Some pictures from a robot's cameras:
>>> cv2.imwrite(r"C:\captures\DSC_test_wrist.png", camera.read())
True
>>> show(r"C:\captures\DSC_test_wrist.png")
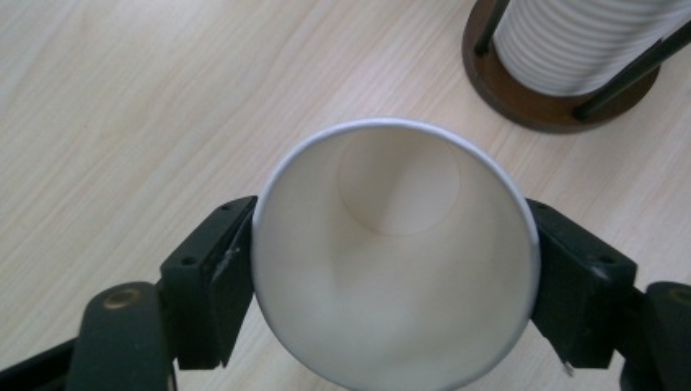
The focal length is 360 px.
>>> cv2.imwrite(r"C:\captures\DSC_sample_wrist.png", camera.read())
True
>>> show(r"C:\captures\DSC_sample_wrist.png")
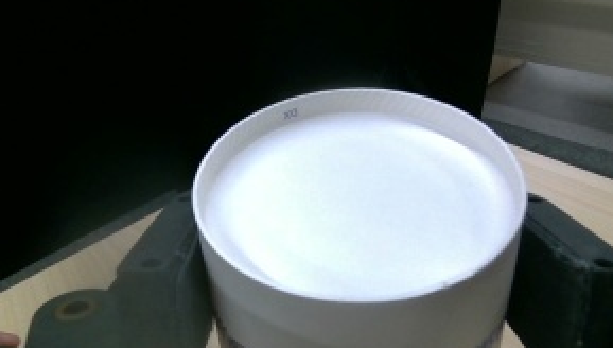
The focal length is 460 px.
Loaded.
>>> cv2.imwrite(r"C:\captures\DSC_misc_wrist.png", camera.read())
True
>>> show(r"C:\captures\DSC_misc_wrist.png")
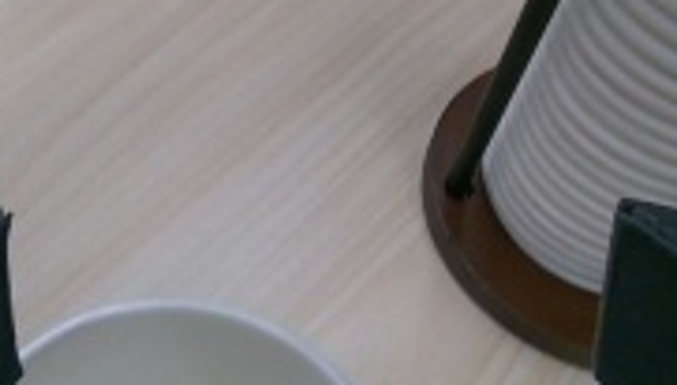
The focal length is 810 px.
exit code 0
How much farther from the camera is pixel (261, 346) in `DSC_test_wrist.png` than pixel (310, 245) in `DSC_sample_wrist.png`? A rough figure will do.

114 mm

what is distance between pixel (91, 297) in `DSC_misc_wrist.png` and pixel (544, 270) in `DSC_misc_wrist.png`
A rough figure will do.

~124 mm

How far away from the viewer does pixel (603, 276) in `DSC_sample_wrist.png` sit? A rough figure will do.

~68 mm

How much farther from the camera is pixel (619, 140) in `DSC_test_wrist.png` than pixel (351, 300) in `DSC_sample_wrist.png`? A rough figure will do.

139 mm

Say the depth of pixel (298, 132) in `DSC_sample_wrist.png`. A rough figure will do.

~94 mm

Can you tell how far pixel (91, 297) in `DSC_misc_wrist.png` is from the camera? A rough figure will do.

~216 mm

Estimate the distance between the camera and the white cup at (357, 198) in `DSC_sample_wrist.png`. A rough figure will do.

~80 mm

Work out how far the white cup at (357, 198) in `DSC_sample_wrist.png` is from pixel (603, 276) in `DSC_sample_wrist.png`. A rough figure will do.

~40 mm

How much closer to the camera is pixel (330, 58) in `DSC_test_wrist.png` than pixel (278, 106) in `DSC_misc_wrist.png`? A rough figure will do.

42 mm

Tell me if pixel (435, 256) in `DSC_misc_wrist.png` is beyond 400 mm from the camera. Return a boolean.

false

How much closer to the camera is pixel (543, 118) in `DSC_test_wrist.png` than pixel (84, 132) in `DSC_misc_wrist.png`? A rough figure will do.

50 mm

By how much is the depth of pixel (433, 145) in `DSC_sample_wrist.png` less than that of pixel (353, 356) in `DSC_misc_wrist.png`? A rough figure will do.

132 mm

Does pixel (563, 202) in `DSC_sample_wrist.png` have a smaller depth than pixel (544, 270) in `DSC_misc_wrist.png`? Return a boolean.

false

